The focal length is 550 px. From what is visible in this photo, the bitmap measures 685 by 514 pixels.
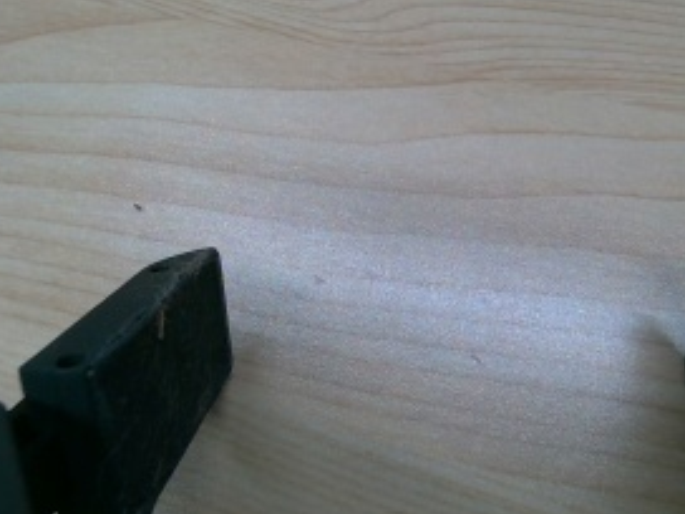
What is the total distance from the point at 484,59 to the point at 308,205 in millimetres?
58

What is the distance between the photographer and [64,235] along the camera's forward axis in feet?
0.395

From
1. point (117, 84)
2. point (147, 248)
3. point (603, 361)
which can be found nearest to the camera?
point (603, 361)

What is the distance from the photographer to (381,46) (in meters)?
0.136

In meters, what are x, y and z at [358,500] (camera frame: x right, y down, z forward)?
(0.003, 0.040, 0.090)

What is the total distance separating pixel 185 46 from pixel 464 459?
118mm

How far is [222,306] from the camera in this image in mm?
96

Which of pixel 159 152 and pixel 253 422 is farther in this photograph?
pixel 159 152

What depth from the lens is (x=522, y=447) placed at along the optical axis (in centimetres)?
9.0

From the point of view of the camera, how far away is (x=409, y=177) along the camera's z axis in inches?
4.63

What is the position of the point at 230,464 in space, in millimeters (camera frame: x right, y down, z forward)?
(-19, 35, 95)

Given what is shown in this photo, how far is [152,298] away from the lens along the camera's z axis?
0.075 meters

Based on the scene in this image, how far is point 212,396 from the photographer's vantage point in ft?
0.311

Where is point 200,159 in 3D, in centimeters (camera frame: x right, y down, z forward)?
(-3.1, -2.1, 12.6)

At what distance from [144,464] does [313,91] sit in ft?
0.298

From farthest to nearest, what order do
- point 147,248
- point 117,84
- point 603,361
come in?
point 117,84 → point 147,248 → point 603,361

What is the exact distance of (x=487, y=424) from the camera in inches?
3.65

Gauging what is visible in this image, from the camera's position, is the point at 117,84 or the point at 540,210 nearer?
the point at 540,210

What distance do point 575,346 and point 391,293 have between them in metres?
0.036

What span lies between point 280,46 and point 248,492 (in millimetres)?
103

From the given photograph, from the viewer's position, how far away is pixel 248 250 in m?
0.114

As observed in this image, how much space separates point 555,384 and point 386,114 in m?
0.070

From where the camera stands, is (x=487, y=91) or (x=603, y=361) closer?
(x=603, y=361)
